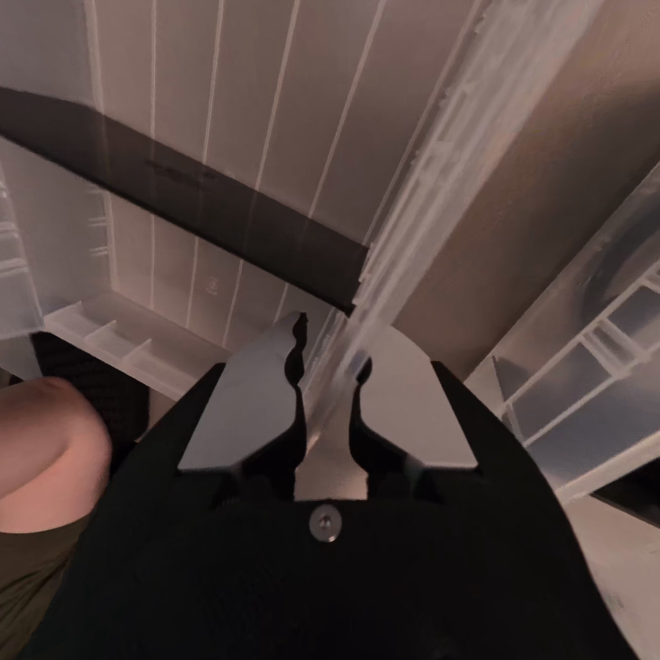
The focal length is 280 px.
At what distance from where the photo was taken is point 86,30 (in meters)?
0.141

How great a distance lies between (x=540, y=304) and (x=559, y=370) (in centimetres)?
5.6

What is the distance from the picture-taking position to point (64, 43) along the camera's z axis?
13.5 cm

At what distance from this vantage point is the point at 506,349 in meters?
0.153

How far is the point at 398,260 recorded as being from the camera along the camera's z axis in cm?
7.1

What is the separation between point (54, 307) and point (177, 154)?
148 millimetres

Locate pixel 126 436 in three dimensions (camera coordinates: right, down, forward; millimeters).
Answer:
(-242, 127, 329)

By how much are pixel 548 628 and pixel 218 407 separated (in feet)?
0.249

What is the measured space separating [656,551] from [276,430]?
0.309 metres

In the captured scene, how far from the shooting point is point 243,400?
0.080m

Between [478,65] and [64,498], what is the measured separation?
473mm

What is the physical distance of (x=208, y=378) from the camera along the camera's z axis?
8.8 centimetres

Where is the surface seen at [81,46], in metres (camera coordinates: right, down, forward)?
(-0.127, -0.145, 0.142)

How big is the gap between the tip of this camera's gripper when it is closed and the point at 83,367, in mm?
282

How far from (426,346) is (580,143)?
0.114 m

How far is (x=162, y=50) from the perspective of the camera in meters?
0.139

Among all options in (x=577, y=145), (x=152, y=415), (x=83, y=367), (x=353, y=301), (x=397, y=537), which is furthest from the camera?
(x=152, y=415)

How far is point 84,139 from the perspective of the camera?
11.3 cm

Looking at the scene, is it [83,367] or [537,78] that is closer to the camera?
[537,78]

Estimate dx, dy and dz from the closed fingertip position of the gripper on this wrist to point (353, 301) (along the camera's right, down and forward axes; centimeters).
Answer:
(0.8, -0.1, -5.9)

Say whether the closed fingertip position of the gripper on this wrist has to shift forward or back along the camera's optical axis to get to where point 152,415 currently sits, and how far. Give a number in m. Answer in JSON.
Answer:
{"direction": "forward", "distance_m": 0.178}

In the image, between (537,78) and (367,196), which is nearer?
(537,78)

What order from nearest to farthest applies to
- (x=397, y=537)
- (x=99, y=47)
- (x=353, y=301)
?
1. (x=397, y=537)
2. (x=353, y=301)
3. (x=99, y=47)

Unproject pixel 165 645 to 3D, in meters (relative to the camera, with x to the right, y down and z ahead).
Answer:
(-0.022, 0.043, 0.038)

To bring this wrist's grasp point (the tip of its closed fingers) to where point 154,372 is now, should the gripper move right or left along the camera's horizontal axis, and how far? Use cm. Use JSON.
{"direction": "left", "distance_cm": 12.8}

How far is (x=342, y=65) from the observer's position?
0.122 meters

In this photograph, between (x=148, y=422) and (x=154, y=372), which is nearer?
(x=154, y=372)
